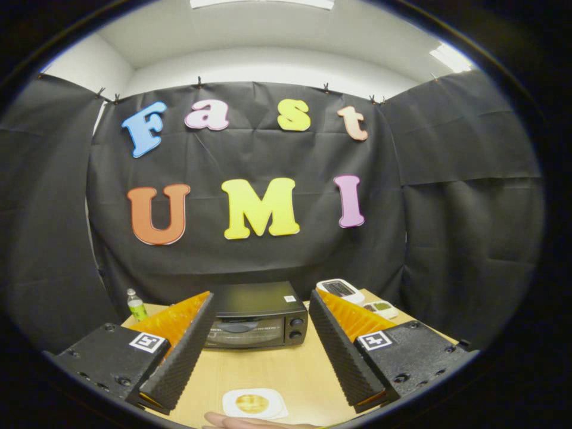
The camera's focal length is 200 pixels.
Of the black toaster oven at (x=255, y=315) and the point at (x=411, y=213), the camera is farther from the point at (x=411, y=213).
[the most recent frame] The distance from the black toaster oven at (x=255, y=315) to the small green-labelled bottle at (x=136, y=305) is 42.6 centimeters.
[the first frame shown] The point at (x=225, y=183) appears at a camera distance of 86.3 centimeters.
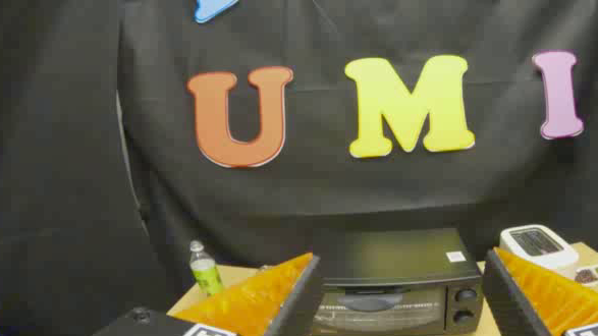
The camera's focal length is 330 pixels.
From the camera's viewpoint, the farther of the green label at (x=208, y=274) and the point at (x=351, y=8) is the point at (x=351, y=8).
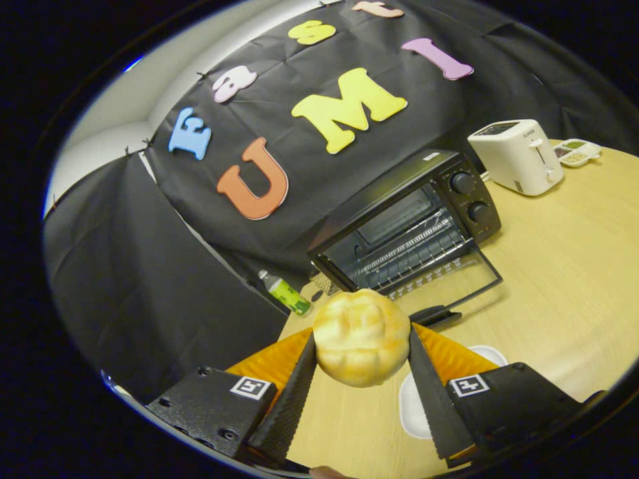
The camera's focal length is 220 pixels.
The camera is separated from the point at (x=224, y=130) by 80.2 centimeters.
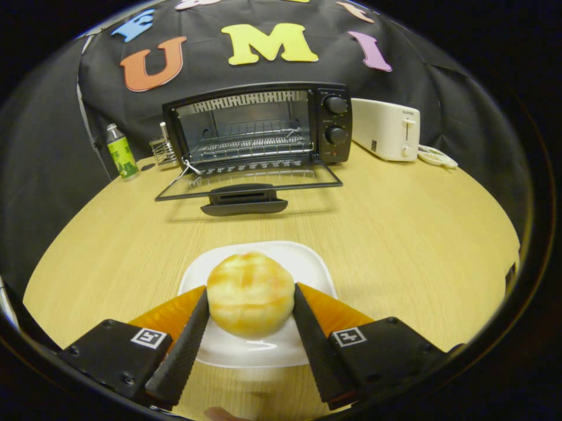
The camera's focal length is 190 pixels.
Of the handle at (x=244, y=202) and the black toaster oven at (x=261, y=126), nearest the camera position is the handle.
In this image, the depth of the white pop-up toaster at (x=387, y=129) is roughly 33.9 centimeters.
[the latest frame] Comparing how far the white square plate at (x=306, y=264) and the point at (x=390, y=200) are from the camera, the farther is the point at (x=390, y=200).
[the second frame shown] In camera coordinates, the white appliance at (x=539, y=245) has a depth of 52.0 centimeters.
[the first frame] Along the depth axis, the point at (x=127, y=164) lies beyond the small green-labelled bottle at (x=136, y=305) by 27.3 centimeters.
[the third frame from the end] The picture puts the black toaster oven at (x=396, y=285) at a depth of 48.4 centimeters.
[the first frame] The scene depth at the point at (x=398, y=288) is 107.5 centimeters.
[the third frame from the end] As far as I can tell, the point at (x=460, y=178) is 81.6 centimeters from the camera.
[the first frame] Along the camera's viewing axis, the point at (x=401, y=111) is 98.8 centimeters out.
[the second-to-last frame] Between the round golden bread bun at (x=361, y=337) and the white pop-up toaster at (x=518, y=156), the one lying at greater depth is the white pop-up toaster.
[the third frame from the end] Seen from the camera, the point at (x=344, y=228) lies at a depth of 88.2 centimeters.
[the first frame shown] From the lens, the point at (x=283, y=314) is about 43.5 centimeters away.
